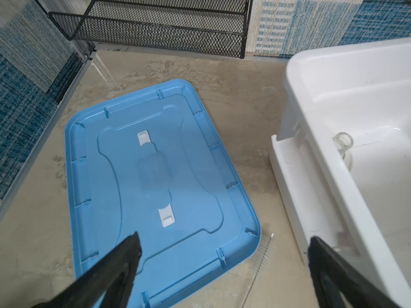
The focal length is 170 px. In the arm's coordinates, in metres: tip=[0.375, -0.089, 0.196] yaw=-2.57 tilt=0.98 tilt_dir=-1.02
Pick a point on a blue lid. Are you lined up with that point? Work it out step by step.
Blue lid: pixel (157, 170)
Spot straight below the gripper: (218, 251)
Offset right in the image ≈ -0.103 m
Offset up in the image ≈ 0.111 m
Image right, in the arm's axes = (cos(yaw), sin(yaw)) = (cos(-2.57), sin(-2.57)) = (-0.841, -0.541)
Image up, in the arm's axes = (-sin(yaw), cos(yaw)) = (0.541, -0.841)
Move = offset right · image right + offset up · image up = -0.103 · (-0.841, -0.541) + 0.111 · (0.541, -0.841) = (0.147, -0.038) m
New position = tip + move = (0.375, -0.089) + (0.147, -0.038) = (0.522, -0.127) m
Length of the move = √(0.147² + (-0.038)²) = 0.152 m
Lined up (within 0.02 m)? 0.152 ≥ 0.02, so no
